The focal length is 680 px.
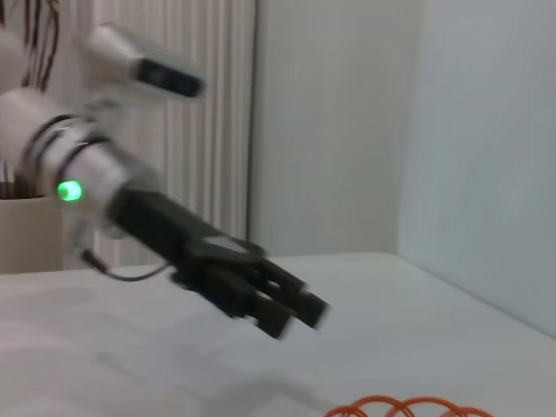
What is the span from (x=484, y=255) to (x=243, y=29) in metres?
1.351

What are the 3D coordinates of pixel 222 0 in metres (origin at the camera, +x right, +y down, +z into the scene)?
(-0.150, -0.569, 1.886)

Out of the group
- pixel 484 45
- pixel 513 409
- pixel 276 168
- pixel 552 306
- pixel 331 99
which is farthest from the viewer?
pixel 276 168

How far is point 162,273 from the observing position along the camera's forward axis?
78.6cm

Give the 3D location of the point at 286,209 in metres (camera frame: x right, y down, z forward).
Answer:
(0.023, 0.003, 1.723)

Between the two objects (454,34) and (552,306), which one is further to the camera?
(454,34)

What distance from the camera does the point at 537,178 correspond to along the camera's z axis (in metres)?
0.658

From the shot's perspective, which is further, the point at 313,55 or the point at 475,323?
the point at 313,55

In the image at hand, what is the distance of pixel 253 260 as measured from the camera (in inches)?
17.00

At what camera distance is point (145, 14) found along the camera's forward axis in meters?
1.799

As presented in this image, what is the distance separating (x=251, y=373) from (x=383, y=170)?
2.466 feet

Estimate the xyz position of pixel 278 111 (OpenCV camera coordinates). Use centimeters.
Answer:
(0.0, -25.3, 178.1)

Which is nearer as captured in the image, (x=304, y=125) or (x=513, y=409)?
(x=513, y=409)

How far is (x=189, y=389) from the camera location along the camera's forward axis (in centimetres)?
50.8

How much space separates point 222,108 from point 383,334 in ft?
4.564

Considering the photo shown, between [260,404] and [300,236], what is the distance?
1154mm

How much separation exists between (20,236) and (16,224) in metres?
0.041

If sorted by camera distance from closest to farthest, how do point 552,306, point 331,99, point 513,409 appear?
1. point 513,409
2. point 552,306
3. point 331,99

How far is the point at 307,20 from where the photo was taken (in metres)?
1.599

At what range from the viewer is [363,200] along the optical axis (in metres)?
1.304

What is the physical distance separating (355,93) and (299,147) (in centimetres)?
32.4

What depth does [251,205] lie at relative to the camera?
2.010m

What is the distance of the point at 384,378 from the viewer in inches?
21.11
